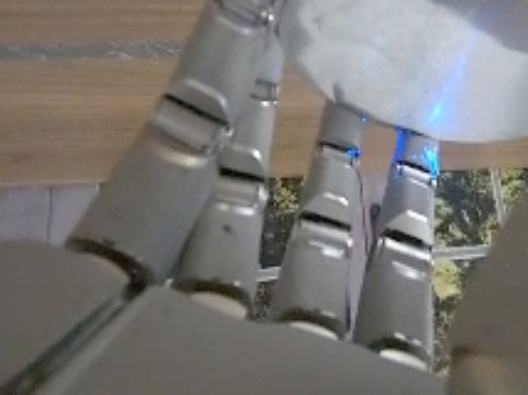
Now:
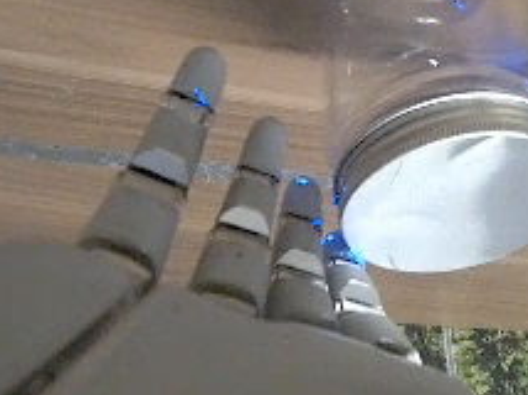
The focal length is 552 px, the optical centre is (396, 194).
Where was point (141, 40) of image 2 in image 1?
out of view
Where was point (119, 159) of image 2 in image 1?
[128, 50]
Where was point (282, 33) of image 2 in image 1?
out of view
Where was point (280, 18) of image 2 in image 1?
out of view
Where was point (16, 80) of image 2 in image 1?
out of view
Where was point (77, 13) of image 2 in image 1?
out of view
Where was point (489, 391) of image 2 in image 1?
out of view
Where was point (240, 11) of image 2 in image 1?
out of view
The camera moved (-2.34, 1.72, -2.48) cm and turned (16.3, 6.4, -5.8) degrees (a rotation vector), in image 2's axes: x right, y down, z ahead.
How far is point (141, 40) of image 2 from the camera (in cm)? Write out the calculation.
Same point in image 1: out of view, so can't triangulate
Depth by eye: about 30.2 cm
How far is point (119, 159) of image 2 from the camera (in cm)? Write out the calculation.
Same point in image 1: (128, 50)
Lens distortion: small, but non-square pixels can throw off triangulation
Depth by eye: about 38.3 cm
